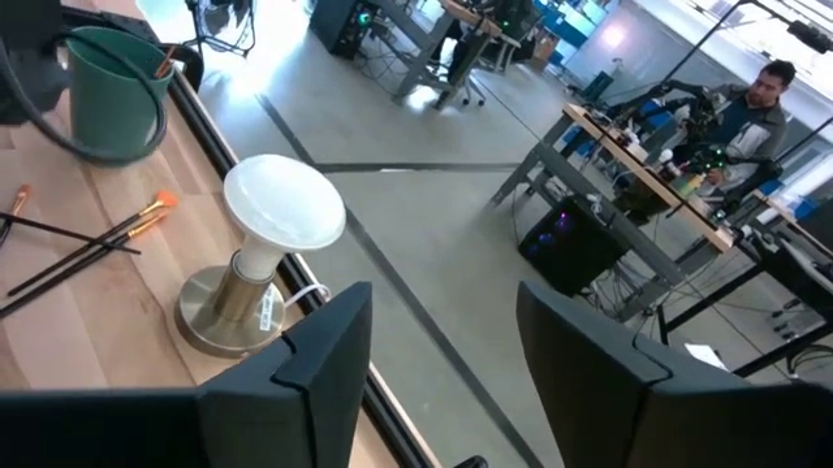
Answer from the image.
The dark stick near (30, 222) is, relative to the gripper in this image, on the left.
Compared with the green cup near (111, 103), the jaws are further to the right in the image.
Horizontal side of the fingertips where the thin brush shaft near (132, 220) appears: left
